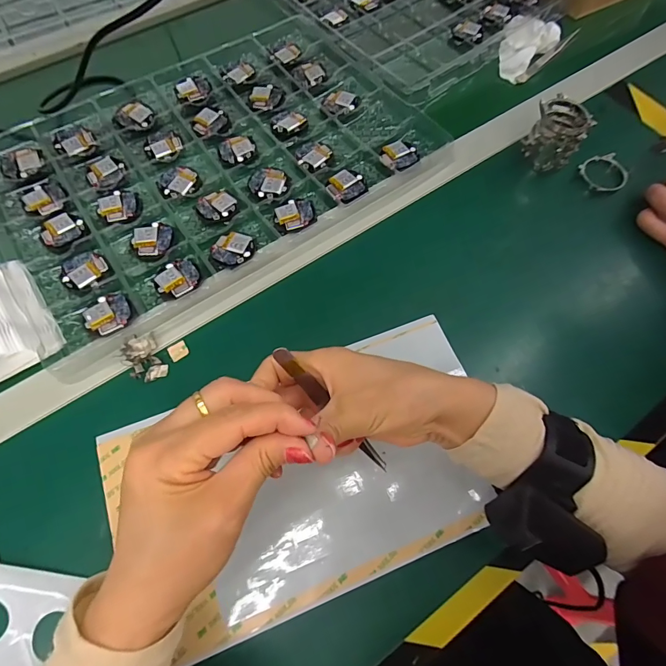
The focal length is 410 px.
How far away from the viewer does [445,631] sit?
0.903 ft

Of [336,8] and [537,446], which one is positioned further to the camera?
[336,8]

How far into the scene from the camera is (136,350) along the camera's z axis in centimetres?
33.9

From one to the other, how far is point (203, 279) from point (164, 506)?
0.245 meters

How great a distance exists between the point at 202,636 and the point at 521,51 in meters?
0.688

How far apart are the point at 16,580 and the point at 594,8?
0.877 meters

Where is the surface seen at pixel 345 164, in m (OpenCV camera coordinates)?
(0.014, -0.180, 0.436)

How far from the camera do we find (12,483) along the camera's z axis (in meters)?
0.309

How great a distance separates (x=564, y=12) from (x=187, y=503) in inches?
29.20

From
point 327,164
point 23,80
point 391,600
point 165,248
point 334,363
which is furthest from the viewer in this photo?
point 23,80

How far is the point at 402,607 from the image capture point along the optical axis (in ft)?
0.989

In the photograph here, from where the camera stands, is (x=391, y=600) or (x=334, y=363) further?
(x=391, y=600)

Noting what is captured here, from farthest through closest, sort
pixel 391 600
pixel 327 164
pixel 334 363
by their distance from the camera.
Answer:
pixel 327 164
pixel 391 600
pixel 334 363

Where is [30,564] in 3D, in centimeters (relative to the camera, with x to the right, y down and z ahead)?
(-21.3, 16.4, 28.8)

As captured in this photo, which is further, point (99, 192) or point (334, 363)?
point (99, 192)

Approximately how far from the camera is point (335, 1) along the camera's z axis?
22.11 inches

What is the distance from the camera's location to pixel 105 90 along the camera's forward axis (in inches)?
18.76

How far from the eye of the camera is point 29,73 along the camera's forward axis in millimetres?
509

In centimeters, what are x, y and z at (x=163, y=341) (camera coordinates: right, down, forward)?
(-14.7, 0.8, 35.4)

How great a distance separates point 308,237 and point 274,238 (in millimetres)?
34

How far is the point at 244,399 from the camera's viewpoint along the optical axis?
0.197 metres

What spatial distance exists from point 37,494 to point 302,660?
0.757ft

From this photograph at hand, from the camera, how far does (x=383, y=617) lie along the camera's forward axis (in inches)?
11.85
